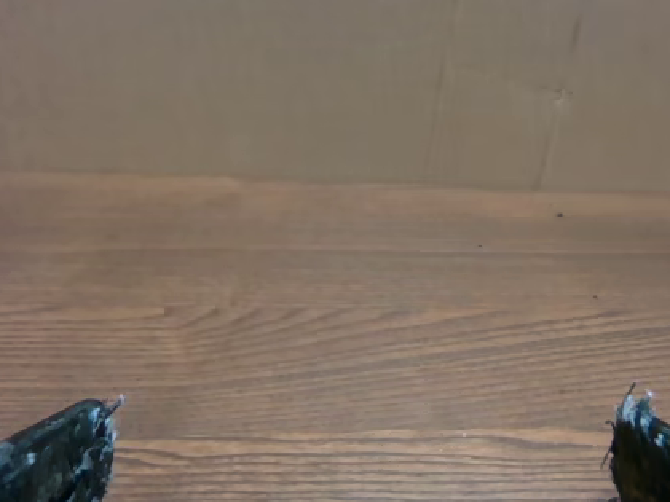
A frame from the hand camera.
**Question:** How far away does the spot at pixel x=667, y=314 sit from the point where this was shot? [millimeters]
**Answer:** 418

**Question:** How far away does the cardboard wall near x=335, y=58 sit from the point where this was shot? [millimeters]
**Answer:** 560

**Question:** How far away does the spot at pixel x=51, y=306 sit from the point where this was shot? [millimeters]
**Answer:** 395

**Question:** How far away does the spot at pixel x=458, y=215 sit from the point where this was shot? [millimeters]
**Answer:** 561

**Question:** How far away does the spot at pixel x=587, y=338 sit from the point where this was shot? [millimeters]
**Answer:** 387

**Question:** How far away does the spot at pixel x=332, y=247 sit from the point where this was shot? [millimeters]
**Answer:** 490

